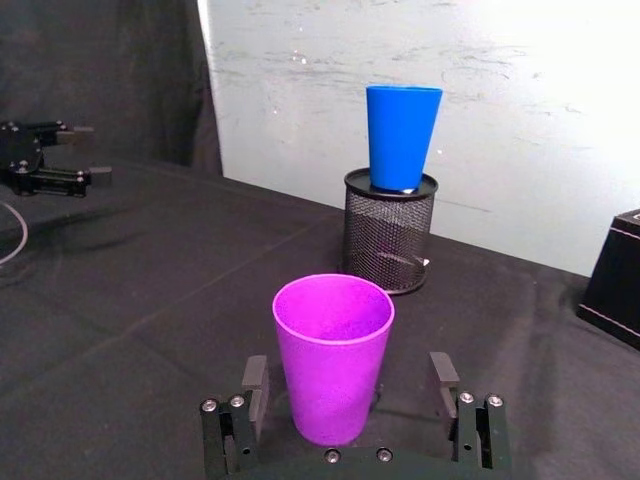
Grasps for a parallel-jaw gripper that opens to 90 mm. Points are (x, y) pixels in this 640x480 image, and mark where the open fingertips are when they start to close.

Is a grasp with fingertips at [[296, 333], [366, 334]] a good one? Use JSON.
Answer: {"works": false, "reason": "too_narrow"}

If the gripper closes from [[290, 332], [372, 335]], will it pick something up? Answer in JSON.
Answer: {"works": false, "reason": "too_narrow"}

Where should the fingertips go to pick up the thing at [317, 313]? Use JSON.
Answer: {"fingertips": [[254, 340], [407, 350]]}

